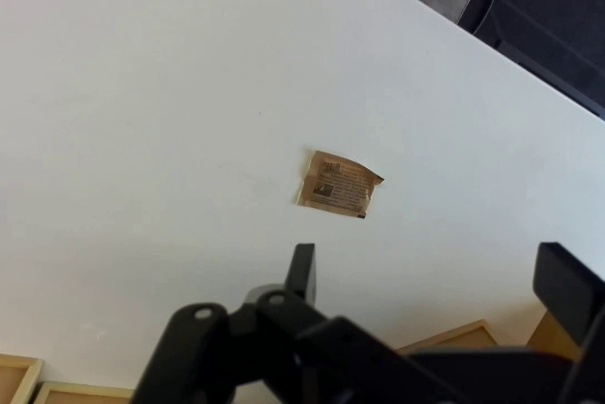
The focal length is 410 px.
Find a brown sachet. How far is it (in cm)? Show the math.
Position in the image: (339, 181)
Edges: (305, 176), (371, 197)
Span in the image = sqrt((371 - 305)**2 + (197 - 176)**2) = 69 px
Real span ~ 6.0 cm
Distance from the camera = focal length * real span / span in the image = 410 * 6.0 / 69 = 35.7 cm
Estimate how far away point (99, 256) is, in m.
0.317
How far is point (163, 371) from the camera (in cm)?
8.8
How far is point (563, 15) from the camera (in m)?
1.275
